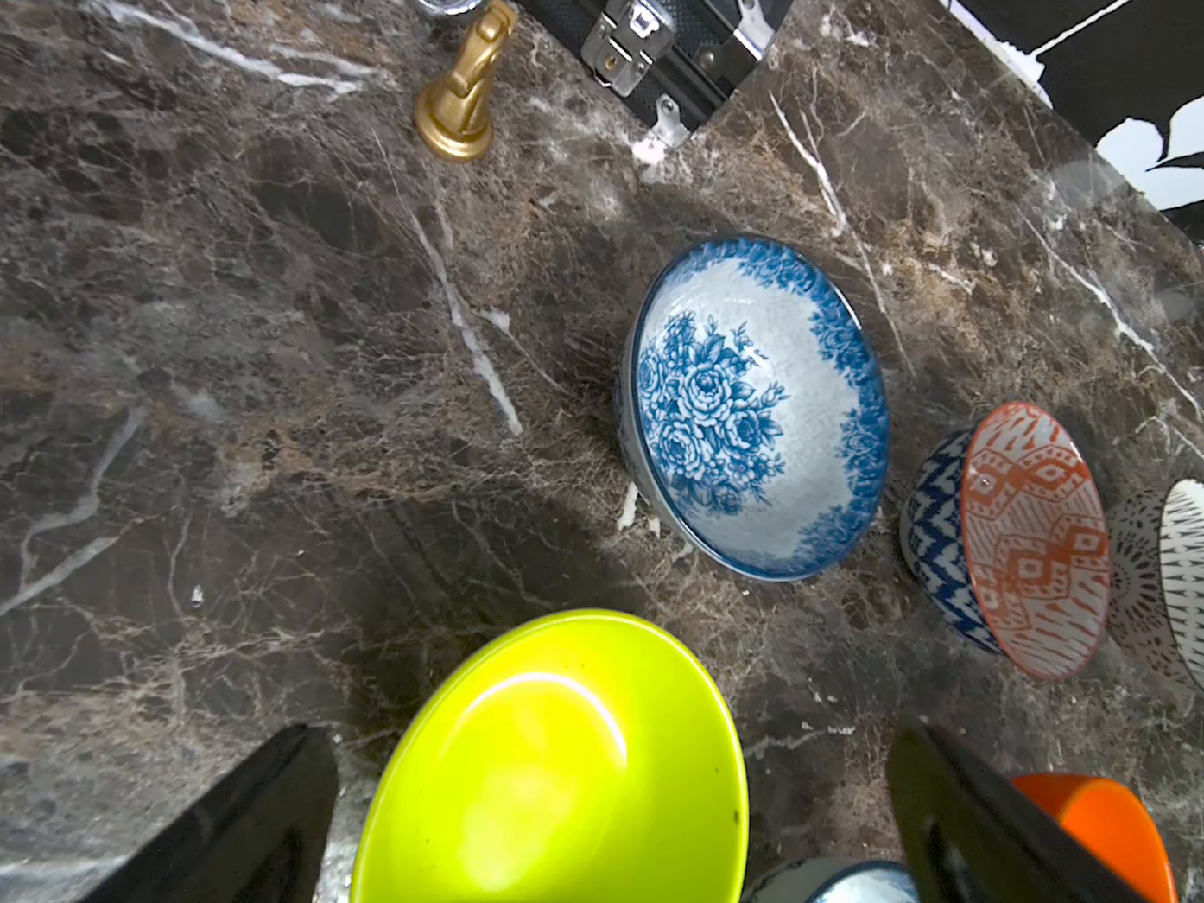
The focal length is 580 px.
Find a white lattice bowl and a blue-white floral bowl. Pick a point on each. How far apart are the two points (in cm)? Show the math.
White lattice bowl: pixel (1192, 543), depth ≈ 36.8 cm
Blue-white floral bowl: pixel (749, 391), depth ≈ 25.3 cm
Difference across the image ≈ 32.0 cm
Depth difference = 36.8 − 25.3 = 11.5 cm
Distance = √(difference across the image² + depth difference²) = √(32.0² + 11.5²) = 34.0 cm
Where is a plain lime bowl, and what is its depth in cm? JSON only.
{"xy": [553, 835], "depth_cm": 19.2}
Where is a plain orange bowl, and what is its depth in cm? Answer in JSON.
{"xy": [1100, 813], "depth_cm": 26.7}
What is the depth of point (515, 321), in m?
0.225
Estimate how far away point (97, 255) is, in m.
0.169
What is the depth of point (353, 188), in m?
0.206
